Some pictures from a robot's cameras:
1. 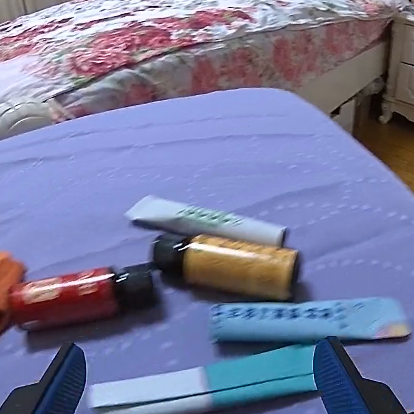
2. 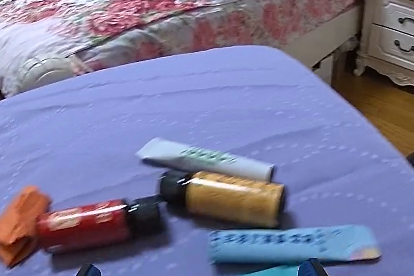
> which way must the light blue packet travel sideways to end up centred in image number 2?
left
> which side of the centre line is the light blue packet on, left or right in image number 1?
right
